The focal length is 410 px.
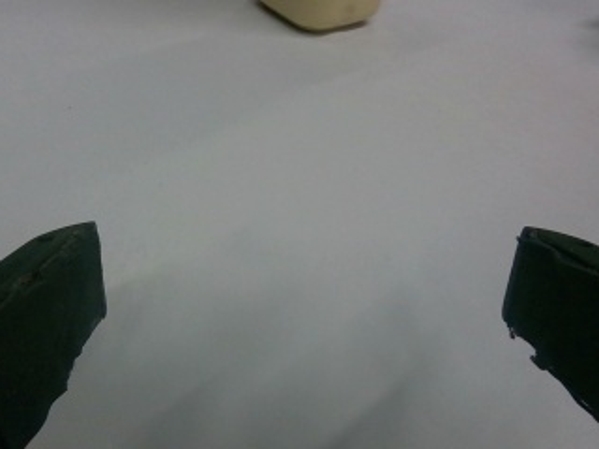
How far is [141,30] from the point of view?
263 mm

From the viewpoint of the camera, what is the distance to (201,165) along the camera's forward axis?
0.186 meters

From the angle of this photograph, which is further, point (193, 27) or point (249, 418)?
point (193, 27)

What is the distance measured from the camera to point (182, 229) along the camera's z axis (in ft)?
0.524

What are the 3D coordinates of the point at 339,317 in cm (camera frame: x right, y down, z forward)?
(1.4, 3.3, 14.7)

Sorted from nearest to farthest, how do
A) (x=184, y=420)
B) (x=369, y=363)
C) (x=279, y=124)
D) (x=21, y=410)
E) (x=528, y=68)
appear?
(x=21, y=410) → (x=184, y=420) → (x=369, y=363) → (x=279, y=124) → (x=528, y=68)

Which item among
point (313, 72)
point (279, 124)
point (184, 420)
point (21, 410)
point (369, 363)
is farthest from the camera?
point (313, 72)

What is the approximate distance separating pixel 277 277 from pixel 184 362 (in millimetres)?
46

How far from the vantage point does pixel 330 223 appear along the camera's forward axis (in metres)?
0.177

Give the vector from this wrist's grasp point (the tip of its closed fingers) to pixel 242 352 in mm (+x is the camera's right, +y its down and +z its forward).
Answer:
(-19, 34, 17)

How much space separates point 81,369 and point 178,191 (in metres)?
0.082

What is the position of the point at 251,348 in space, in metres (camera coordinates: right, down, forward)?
(-0.016, 0.041, 0.133)

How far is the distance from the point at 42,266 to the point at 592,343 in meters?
0.095

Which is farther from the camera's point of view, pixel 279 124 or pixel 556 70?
pixel 556 70

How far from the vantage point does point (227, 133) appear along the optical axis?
205 mm

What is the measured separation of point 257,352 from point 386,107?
0.570ft

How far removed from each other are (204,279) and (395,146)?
130 millimetres

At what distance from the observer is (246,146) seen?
0.201m

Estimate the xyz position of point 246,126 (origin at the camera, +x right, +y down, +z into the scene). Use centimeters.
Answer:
(-2.8, -5.2, 21.2)

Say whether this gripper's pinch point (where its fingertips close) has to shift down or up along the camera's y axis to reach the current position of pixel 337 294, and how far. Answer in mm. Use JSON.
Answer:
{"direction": "down", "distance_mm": 19}

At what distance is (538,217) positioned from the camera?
8.02 inches

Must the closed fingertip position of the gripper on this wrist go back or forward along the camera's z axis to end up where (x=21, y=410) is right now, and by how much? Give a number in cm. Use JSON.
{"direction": "back", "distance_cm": 5.5}

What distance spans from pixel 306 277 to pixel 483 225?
0.092 m

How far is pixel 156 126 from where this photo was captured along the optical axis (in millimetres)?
199

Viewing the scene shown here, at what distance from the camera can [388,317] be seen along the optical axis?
151 millimetres

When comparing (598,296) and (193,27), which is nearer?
(598,296)

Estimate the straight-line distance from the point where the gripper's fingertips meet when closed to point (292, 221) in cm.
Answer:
6.0
